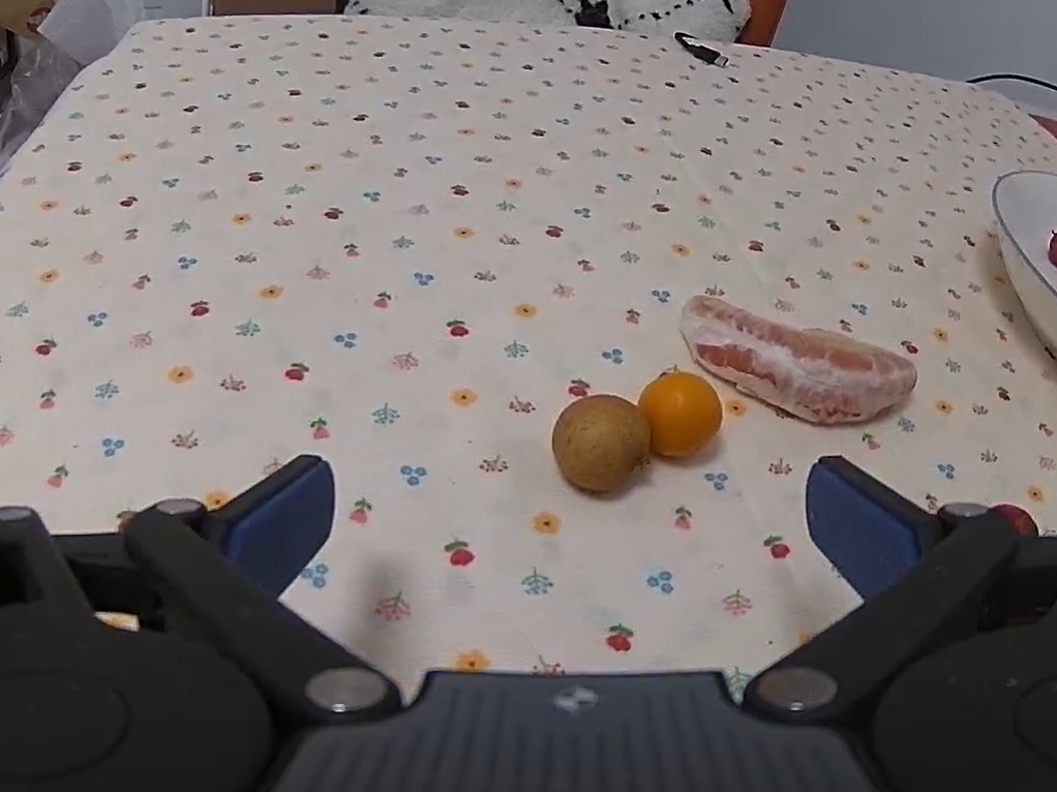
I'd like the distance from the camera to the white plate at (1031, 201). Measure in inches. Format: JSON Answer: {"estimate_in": 14.6}
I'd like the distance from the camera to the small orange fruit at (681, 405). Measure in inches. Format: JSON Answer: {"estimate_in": 8.5}
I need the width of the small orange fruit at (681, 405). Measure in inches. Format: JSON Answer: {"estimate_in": 0.9}
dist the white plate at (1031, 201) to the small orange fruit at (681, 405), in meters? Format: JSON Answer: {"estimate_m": 0.281}
